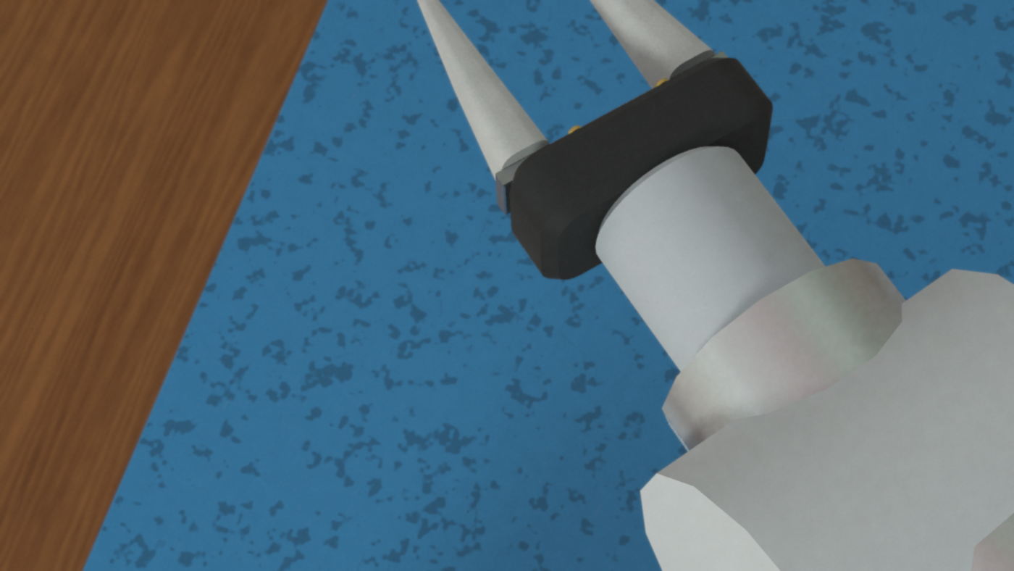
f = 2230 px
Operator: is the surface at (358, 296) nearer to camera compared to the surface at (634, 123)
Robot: No
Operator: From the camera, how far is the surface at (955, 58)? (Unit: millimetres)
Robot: Around 1144 mm
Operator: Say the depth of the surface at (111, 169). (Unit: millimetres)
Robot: Around 1945 mm
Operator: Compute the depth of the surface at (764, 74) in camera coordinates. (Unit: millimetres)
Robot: Around 1139 mm
